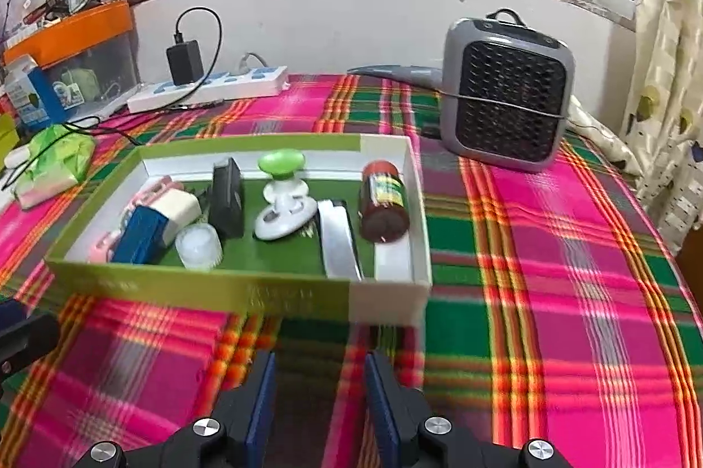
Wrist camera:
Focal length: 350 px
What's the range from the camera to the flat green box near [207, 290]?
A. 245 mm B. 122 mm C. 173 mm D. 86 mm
C.
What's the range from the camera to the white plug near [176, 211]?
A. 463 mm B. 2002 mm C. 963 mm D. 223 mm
D.
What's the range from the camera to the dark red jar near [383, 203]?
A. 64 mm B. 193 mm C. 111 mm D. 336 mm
B.
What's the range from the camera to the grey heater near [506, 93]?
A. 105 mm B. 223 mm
B.
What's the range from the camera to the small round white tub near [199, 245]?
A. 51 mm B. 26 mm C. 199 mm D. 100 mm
C.
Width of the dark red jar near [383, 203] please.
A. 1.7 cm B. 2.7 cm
B.
